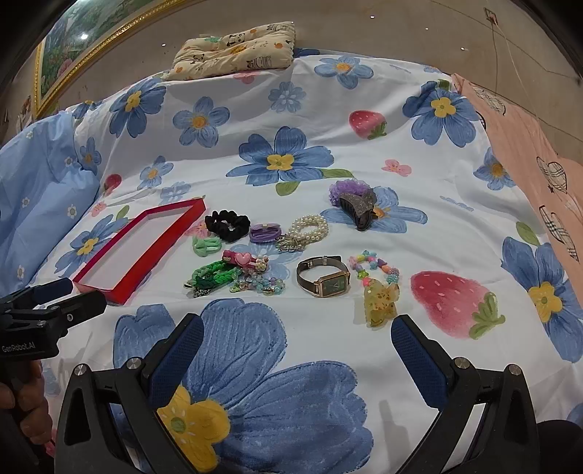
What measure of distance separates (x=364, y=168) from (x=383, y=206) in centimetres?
18.5

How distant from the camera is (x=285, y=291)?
247mm

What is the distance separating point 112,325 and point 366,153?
666mm

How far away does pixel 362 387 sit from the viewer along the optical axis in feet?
0.474

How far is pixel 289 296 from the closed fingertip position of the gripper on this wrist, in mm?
110

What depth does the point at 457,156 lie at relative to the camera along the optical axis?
1.471ft

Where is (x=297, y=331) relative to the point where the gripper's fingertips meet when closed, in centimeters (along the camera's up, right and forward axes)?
(-3.7, 0.0, 6.6)

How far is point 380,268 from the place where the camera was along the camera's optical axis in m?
0.257

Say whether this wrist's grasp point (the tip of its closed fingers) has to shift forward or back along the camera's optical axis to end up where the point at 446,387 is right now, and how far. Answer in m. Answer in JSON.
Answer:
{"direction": "back", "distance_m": 0.075}

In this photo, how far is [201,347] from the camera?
0.181 m

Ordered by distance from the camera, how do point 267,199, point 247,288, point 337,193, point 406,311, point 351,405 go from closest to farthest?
1. point 351,405
2. point 406,311
3. point 247,288
4. point 337,193
5. point 267,199

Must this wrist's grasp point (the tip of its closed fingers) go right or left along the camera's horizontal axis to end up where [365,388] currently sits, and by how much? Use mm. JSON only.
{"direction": "right", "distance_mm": 52}

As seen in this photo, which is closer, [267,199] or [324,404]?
[324,404]

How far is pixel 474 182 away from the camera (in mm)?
392

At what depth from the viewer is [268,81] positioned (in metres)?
0.529

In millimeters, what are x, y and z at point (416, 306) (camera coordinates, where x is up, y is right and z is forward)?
(-57, 122, 199)

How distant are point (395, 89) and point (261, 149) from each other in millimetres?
466

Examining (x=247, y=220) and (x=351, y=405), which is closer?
(x=351, y=405)

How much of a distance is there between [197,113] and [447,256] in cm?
72.9

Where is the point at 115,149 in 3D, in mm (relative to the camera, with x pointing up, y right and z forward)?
(371, -667, 564)

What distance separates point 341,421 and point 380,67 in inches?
33.12

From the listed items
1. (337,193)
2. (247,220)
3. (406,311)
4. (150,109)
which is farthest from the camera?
(150,109)

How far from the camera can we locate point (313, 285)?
23.5 cm

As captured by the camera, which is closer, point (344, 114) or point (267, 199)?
point (267, 199)

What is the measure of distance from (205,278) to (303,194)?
268 mm

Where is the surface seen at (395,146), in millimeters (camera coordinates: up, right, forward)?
(294, 284, 545)

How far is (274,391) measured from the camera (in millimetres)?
148
